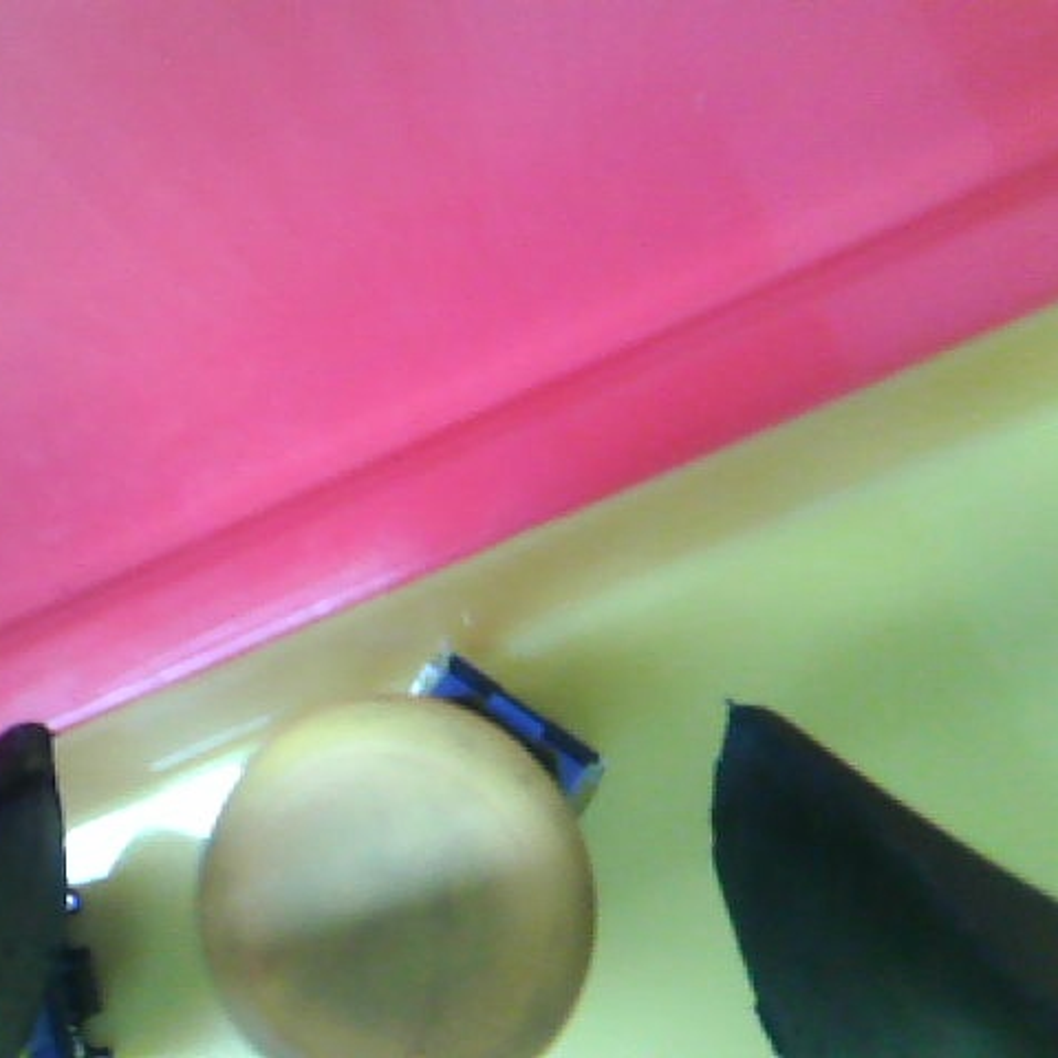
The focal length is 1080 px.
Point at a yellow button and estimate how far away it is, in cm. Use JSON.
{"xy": [397, 871], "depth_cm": 10.1}
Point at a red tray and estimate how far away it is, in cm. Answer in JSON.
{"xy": [236, 285], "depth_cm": 19.5}
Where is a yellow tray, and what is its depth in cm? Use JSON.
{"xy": [832, 574], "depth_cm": 17.0}
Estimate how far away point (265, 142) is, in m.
0.20
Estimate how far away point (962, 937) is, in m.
0.07
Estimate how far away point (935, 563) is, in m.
0.17
